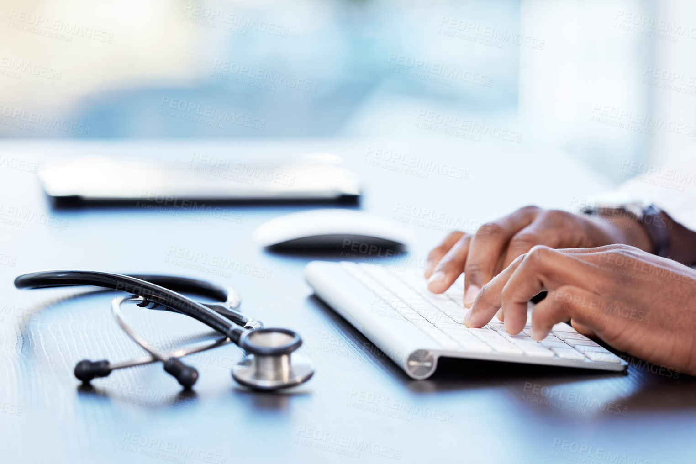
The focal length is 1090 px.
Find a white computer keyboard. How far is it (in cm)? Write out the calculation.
Position in the image: (439, 323)
Endpoints: (308, 282), (624, 368)
Apparent size = sqrt((624 - 308)^2 + (368 - 282)^2) = 327 px
Real size: about 19.4 cm
Distance = focal length * real size / apparent size = 1090 * 19.4 / 327 = 64.7 cm
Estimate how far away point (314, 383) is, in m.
0.600
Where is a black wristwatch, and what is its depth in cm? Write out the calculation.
Position in the image: (640, 215)
Endpoints: (588, 203), (670, 237)
Apparent size = sqrt((670 - 588)^2 + (237 - 203)^2) = 89 px
Real size: about 7.2 cm
Distance = focal length * real size / apparent size = 1090 * 7.2 / 89 = 88.2 cm
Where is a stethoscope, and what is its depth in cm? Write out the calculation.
Position in the image: (217, 315)
Endpoints: (19, 276), (313, 367)
Apparent size = sqrt((313 - 19)^2 + (367 - 276)^2) = 308 px
Real size: about 17.3 cm
Distance = focal length * real size / apparent size = 1090 * 17.3 / 308 = 61.2 cm
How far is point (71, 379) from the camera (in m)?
0.595
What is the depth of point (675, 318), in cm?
63.4
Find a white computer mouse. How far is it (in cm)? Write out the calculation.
Position in the image: (334, 232)
Endpoints: (255, 230), (413, 234)
Apparent size = sqrt((413 - 255)^2 + (234 - 230)^2) = 158 px
Real size: about 12.5 cm
Distance = focal length * real size / apparent size = 1090 * 12.5 / 158 = 86.2 cm
